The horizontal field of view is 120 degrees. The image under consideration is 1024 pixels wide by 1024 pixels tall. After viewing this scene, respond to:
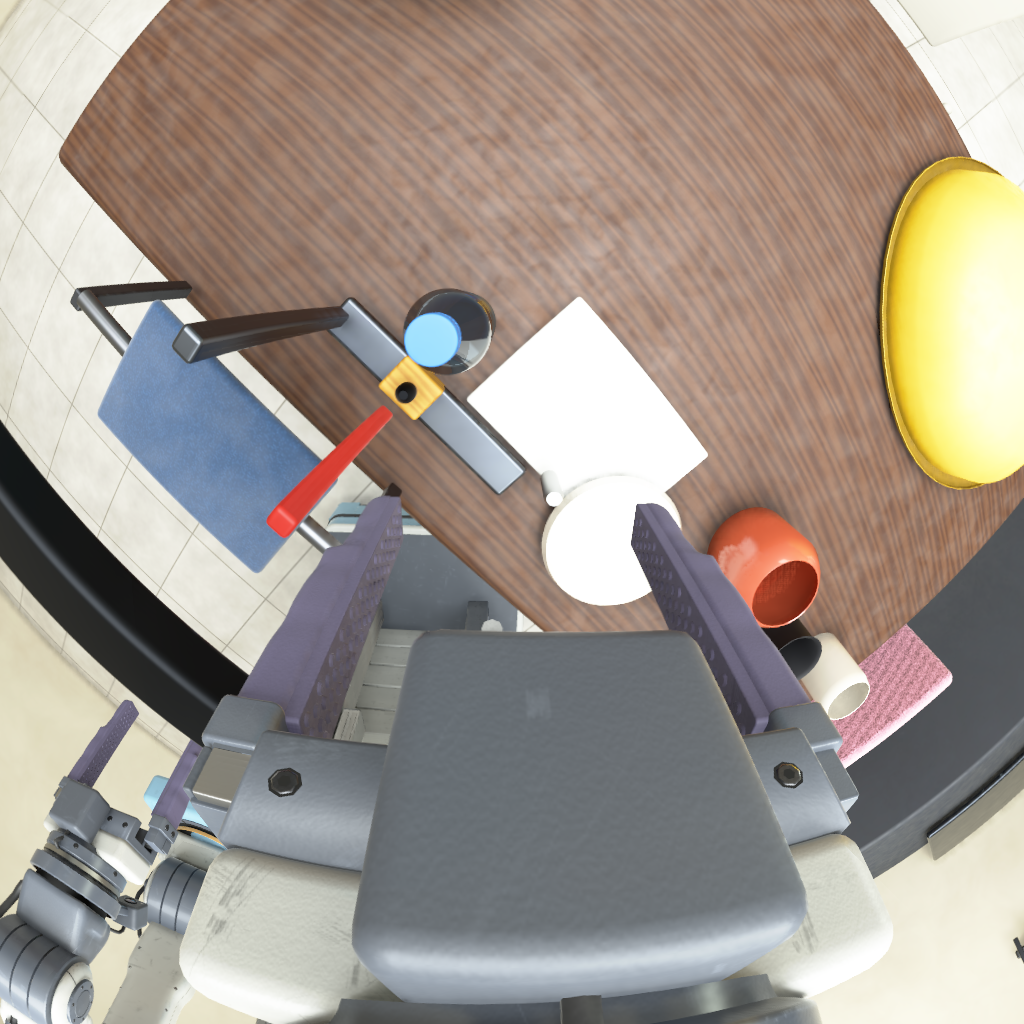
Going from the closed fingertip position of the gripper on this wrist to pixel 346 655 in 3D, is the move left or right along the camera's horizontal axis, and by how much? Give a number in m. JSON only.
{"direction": "left", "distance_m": 0.039}

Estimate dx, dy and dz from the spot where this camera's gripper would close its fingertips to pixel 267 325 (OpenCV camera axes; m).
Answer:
(-0.185, -0.142, 0.145)

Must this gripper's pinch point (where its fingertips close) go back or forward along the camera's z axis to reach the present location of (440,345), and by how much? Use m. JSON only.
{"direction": "forward", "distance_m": 0.115}

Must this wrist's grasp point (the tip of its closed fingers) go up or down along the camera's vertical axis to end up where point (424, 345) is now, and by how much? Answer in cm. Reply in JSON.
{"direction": "up", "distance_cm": 10.5}

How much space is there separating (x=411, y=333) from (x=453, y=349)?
28 mm

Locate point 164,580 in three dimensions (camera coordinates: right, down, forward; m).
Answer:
(-1.358, 0.268, 1.556)

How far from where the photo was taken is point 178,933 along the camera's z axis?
0.324m

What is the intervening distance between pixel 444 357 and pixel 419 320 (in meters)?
0.028

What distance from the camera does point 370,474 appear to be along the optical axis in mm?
607

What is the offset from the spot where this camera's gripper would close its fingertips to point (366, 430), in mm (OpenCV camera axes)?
(-109, -63, 175)

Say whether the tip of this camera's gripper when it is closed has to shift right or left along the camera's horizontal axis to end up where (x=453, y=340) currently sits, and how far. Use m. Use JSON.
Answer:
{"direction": "left", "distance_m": 0.038}

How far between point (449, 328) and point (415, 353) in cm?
2.6

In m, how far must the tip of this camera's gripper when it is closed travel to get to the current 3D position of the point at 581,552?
0.455

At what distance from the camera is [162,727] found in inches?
76.86

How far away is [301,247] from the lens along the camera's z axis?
18.94 inches

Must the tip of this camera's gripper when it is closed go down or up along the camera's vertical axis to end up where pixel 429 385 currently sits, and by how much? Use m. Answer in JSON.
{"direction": "up", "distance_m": 0.144}

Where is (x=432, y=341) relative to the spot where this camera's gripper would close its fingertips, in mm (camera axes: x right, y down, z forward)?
(-51, -107, 114)

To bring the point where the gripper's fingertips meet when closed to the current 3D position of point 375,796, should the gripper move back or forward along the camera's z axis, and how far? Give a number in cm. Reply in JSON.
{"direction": "back", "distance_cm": 11.7}

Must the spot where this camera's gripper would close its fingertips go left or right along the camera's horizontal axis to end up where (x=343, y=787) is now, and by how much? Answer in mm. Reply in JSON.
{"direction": "left", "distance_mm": 23}

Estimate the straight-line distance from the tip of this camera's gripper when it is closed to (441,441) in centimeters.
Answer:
42.1
